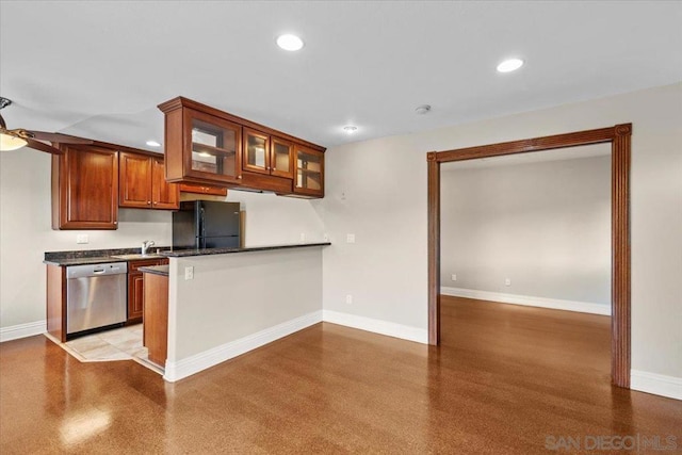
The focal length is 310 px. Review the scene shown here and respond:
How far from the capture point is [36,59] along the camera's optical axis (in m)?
2.07

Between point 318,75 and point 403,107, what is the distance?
3.19 ft

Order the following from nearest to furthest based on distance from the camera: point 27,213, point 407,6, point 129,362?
point 407,6 < point 129,362 < point 27,213

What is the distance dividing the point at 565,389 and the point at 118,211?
18.3 feet

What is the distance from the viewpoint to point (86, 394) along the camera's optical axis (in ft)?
8.05

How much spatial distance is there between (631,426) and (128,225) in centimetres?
579

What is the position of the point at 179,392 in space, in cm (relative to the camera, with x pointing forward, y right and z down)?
(249, -129, 132)

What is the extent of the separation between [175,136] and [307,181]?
177 cm

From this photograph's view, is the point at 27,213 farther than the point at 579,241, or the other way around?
the point at 579,241

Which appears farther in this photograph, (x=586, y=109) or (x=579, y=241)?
(x=579, y=241)

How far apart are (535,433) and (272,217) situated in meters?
4.17

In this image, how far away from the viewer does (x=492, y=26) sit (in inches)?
69.0

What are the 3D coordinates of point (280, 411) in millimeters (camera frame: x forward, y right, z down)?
(2230, -431, 1318)

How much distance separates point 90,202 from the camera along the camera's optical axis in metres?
4.00

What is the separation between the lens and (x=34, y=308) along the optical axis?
3.89 metres

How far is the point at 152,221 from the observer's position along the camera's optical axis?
486 centimetres

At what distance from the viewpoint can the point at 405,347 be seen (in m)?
3.45

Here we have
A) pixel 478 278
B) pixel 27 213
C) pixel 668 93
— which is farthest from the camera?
pixel 478 278

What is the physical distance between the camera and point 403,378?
2.73m

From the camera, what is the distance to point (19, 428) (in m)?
2.04

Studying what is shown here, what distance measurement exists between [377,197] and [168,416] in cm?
298

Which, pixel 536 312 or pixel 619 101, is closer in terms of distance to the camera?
pixel 619 101

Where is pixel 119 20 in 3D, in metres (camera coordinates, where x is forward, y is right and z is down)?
(1.68, -1.19, -1.11)
